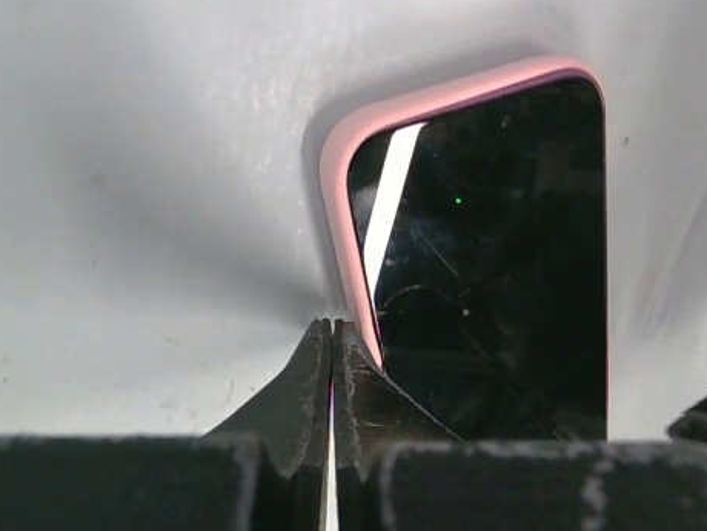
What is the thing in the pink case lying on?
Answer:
It is lying on a pale, slightly marked surface.
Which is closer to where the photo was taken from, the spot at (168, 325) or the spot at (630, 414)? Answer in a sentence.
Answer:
I'd say the spot at (168, 325).
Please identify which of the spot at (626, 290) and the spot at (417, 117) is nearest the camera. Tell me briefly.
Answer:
The spot at (417, 117), I think.
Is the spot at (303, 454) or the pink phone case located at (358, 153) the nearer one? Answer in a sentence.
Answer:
The closer one is the spot at (303, 454).
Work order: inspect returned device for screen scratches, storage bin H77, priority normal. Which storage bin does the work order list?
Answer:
The work order lists storage bin H77.
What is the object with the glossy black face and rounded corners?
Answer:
A smartphone
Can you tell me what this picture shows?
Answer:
A phone with a dark screen in a pink case lies on a whitish surface, with the dark jaws of a gripper at the bottom of the view.
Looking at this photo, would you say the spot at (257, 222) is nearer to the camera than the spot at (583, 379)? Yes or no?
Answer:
yes
